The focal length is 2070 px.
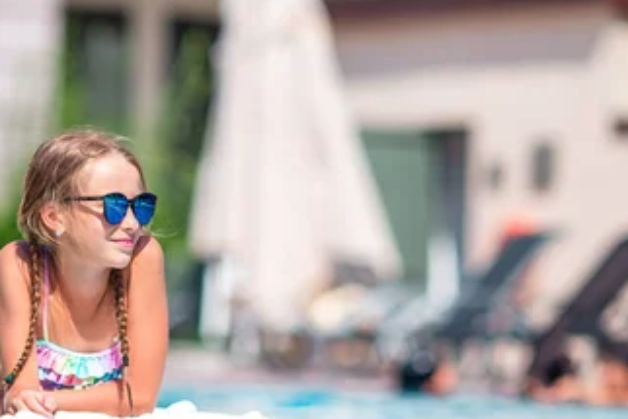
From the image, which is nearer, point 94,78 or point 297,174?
point 297,174

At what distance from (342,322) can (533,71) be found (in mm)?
3926

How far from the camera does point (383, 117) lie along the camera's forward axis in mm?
19604

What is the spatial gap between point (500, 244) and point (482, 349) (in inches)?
46.6

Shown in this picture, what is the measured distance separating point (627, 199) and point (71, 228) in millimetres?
11627

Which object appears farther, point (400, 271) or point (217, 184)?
point (400, 271)

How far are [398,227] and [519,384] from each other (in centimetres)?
741

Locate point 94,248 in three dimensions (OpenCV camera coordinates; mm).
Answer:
(-595, 106, 5622)

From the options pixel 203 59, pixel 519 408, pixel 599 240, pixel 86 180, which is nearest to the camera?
pixel 86 180

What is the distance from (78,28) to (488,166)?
252 inches

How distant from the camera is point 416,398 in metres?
11.3

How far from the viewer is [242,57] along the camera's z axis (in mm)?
16470

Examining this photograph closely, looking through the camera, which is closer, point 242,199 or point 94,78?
point 242,199

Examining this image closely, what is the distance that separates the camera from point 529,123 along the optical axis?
18193 millimetres

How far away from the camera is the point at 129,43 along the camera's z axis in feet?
75.1

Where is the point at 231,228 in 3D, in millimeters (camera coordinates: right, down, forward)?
(-644, 152, 16118)

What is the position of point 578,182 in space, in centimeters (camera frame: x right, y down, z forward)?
(222, -23, 1744)

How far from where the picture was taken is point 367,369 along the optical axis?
14.4 meters

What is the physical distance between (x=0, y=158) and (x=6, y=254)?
14360 millimetres

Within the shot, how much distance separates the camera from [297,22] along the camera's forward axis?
1639cm

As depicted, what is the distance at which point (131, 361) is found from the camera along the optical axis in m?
5.88

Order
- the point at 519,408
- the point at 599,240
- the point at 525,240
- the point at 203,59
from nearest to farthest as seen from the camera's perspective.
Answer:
the point at 519,408 → the point at 525,240 → the point at 599,240 → the point at 203,59

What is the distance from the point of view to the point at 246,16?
1657 centimetres
